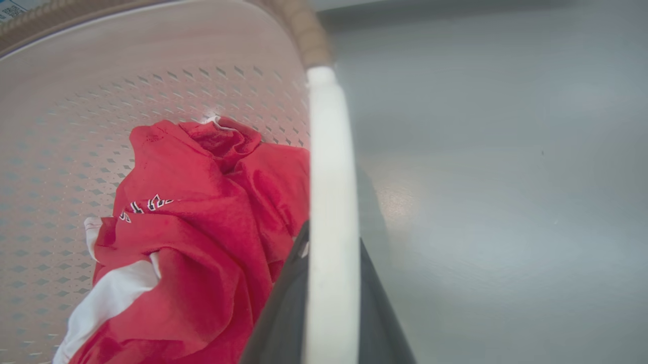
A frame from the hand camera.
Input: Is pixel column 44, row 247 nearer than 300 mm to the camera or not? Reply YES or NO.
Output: YES
